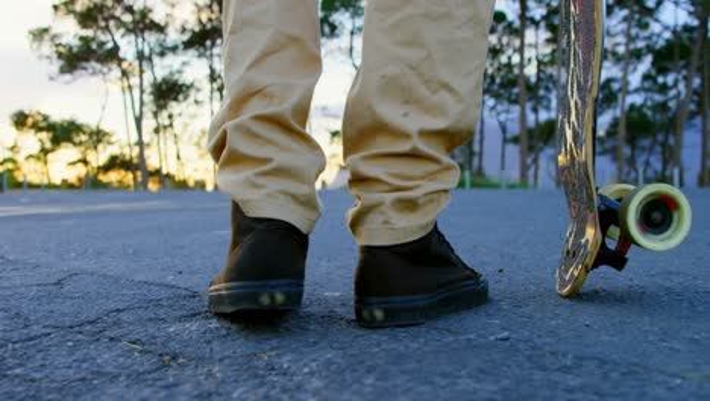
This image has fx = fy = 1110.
The skateboard truck located at (606, 225) lies at a distance from the skateboard wheel located at (656, 217) of about five centimetres.
The skateboard wheel located at (656, 217) has a width of seven centimetres.
In camera coordinates, the boot sole located at (419, 306) has a depth of one hundred seven centimetres.
